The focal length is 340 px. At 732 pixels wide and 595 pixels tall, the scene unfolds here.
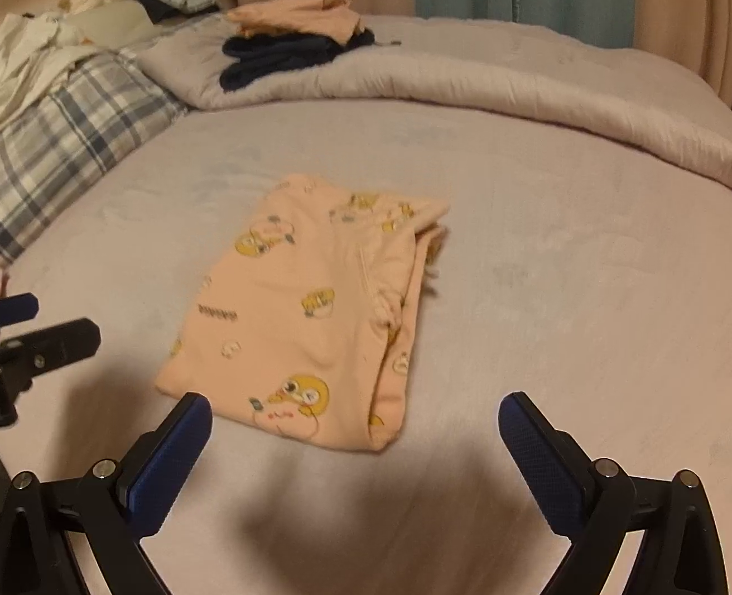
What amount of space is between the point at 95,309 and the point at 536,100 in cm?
65.4

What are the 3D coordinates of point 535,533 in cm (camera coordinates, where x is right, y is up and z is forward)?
(9.0, -12.5, 13.5)

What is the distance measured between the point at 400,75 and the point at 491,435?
22.15 inches

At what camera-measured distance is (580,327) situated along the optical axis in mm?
219

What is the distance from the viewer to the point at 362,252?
0.217m

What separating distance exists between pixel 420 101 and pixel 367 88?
0.099 meters

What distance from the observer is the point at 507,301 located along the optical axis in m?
0.243

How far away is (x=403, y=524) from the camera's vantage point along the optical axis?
0.494 ft

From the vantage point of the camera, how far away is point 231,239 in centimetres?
33.0

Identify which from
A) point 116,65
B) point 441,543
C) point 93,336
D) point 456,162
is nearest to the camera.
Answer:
point 93,336

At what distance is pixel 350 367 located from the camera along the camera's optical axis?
0.180 m

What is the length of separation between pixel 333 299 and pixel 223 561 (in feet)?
0.580

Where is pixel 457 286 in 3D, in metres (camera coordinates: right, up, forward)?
(0.070, 0.009, 0.257)

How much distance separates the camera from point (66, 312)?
287 mm

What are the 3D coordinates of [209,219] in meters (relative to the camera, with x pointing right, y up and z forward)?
(-0.180, 0.090, 0.362)

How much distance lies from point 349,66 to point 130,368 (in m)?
0.601

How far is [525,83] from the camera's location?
16.69 inches

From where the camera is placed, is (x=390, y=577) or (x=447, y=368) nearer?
(x=390, y=577)

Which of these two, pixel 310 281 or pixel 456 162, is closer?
pixel 310 281

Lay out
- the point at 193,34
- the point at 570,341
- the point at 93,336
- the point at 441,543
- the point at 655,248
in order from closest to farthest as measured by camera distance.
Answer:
the point at 93,336
the point at 441,543
the point at 570,341
the point at 655,248
the point at 193,34

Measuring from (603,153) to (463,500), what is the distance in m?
0.490

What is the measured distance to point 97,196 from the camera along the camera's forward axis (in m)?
0.488
